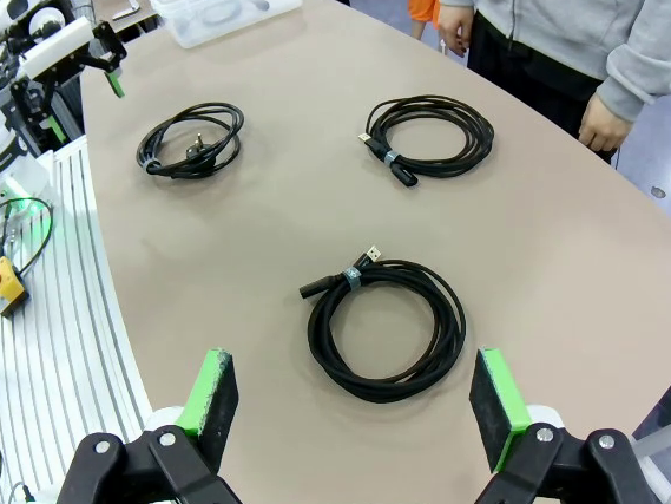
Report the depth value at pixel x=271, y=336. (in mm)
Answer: Around 384 mm.
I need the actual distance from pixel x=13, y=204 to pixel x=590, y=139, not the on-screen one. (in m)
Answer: Around 1.156 m.
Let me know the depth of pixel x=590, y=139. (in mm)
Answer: Around 613 mm.
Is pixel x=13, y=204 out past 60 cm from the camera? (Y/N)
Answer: Y.
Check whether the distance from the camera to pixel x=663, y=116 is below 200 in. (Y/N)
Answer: Y.
